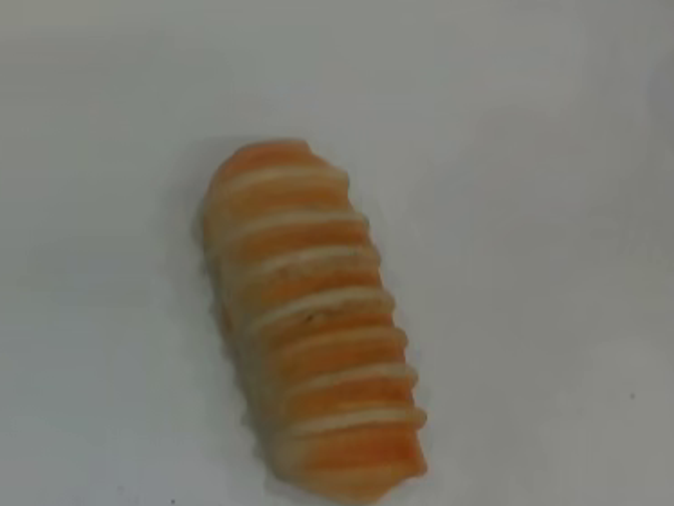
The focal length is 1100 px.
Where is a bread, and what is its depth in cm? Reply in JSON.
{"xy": [318, 343], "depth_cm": 35.8}
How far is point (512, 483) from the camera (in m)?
0.39
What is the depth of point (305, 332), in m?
0.36
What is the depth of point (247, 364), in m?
0.38
